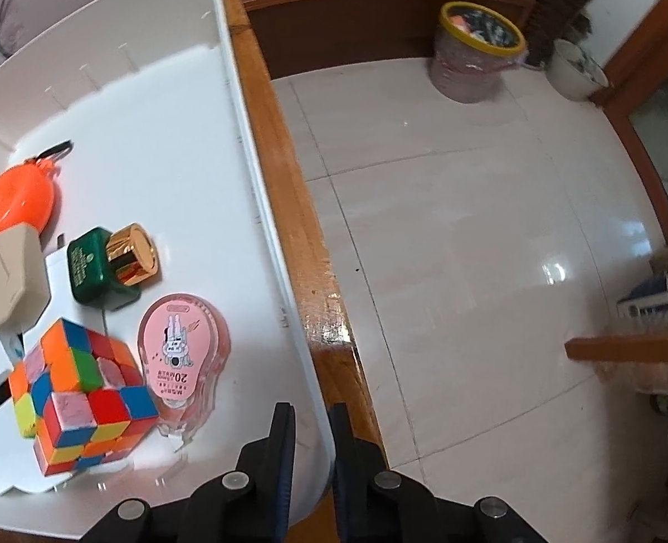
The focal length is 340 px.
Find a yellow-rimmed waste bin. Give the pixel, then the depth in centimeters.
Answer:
(479, 51), 76.2 centimeters

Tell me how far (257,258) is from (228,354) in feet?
0.175

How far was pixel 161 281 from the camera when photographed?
178 millimetres

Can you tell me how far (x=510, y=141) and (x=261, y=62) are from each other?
1039 millimetres

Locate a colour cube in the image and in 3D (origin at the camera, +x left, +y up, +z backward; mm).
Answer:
[84,397], at (104, -49, -109)

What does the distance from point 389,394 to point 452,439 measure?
0.690 feet

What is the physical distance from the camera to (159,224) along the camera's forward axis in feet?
0.614

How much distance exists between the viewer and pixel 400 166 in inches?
36.89

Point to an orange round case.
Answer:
[14,207]

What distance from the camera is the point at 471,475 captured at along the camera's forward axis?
2.412 feet

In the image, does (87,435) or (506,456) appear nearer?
(87,435)

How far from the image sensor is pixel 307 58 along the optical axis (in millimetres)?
955

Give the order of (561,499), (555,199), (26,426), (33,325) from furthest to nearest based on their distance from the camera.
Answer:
(555,199), (561,499), (33,325), (26,426)

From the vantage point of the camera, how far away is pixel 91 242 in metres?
0.145

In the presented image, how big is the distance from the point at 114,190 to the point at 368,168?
2.660 feet

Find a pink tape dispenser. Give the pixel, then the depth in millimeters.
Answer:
(181, 355), 151 millimeters

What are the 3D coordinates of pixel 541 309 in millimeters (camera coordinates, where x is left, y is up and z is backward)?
(-594, -85, -854)

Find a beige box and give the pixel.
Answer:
(11, 274)

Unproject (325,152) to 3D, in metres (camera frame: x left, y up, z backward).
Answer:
(0.022, 0.340, -0.942)

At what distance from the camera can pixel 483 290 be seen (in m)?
0.857

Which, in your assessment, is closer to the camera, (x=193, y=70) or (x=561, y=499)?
(x=193, y=70)

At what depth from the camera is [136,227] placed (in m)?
0.160
